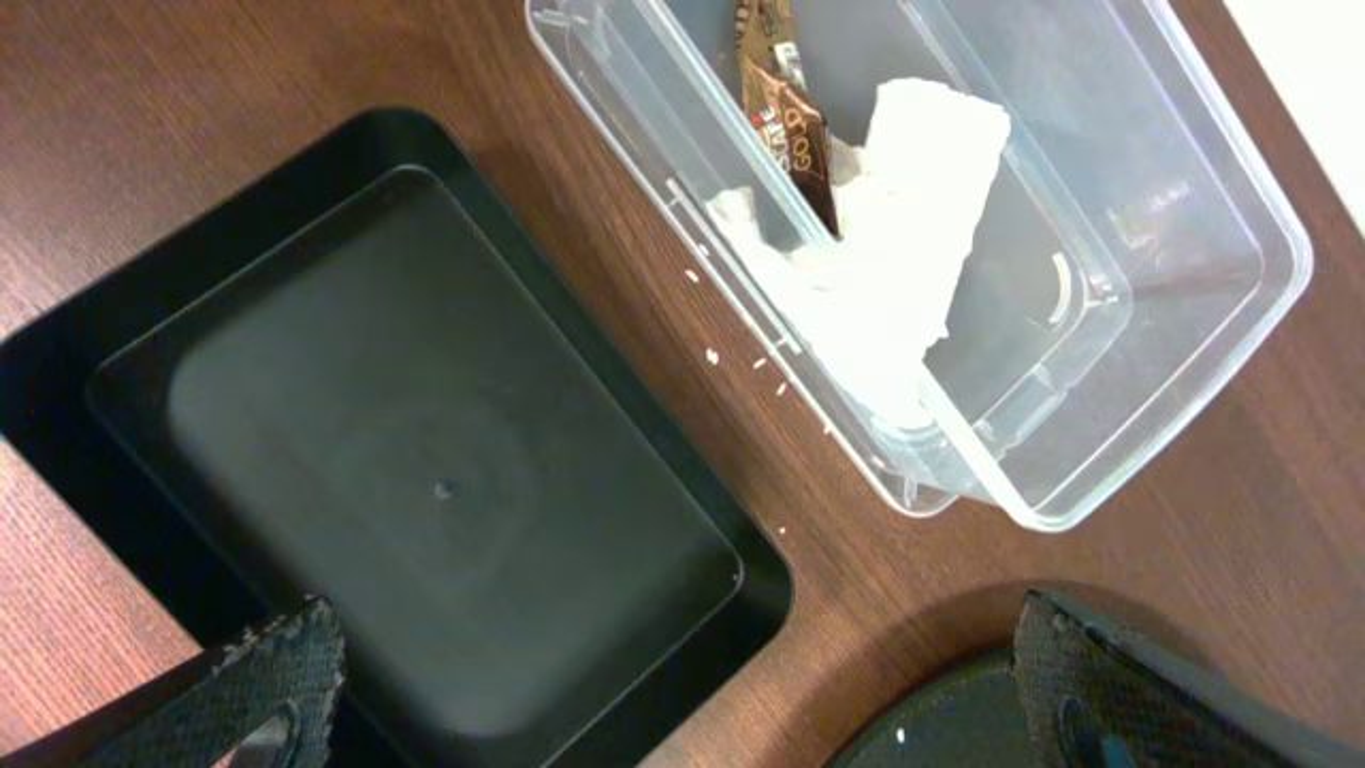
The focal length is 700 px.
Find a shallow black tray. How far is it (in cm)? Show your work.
Pixel: (329, 408)
Edge pixels: (204, 643), (598, 333)
Size in pixels = √((598 − 204)² + (643 − 333)²) = 501 px
Physical size ≈ 19.4 cm
Depth = focal length × physical size / size in pixels = 700 × 19.4 / 501 = 27.1 cm
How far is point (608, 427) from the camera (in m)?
0.325
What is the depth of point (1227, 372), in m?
0.276
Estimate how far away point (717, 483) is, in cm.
31.3
